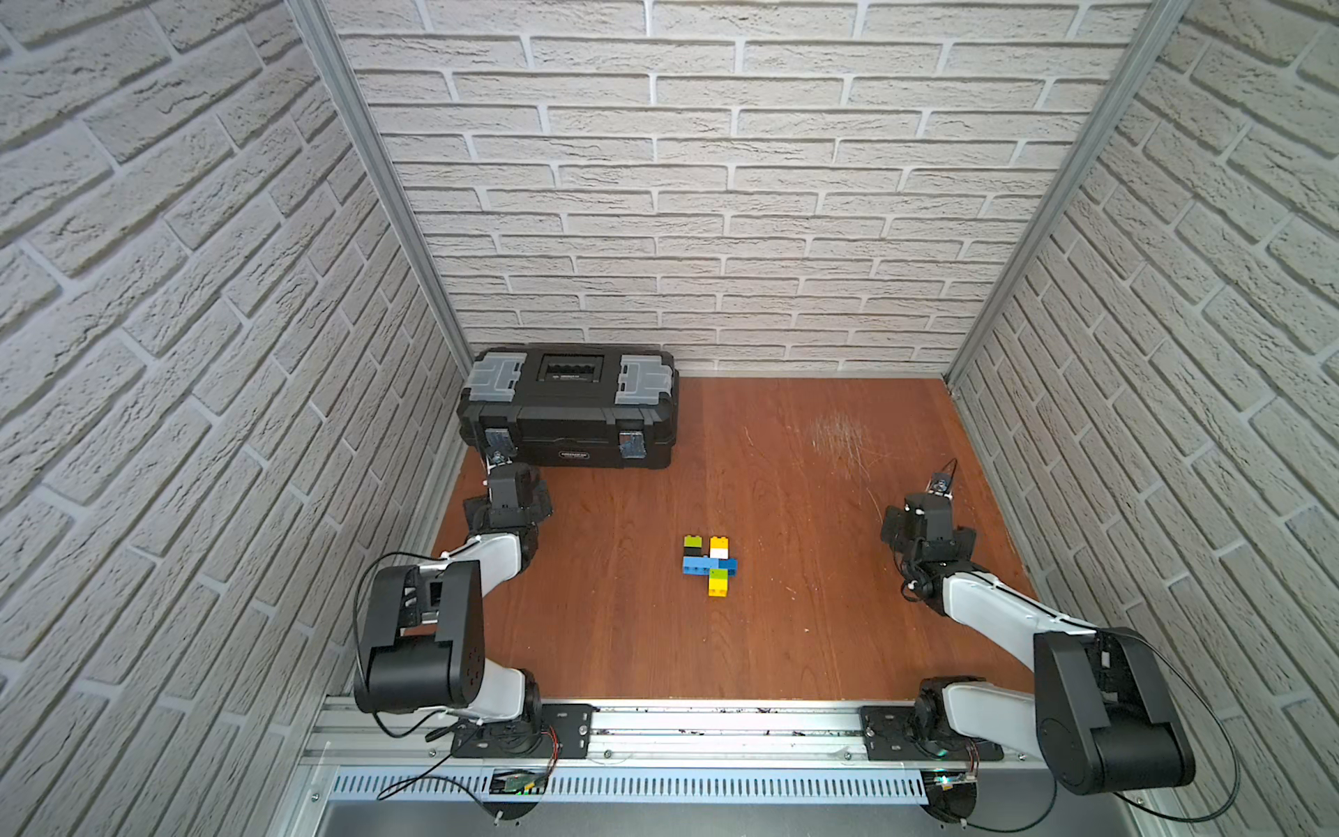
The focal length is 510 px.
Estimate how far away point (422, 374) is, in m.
1.050
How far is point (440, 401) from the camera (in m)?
1.134
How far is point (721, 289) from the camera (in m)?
1.096
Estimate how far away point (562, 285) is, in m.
1.089
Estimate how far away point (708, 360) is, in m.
1.241
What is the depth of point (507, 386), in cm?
95.7
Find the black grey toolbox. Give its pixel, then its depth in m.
(521, 406), 0.921 m
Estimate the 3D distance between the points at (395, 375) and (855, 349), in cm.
99.2
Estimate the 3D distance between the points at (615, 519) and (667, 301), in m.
0.489
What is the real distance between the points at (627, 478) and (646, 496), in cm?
6.0
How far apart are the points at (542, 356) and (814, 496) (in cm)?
61.5
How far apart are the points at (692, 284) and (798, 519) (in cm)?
53.7
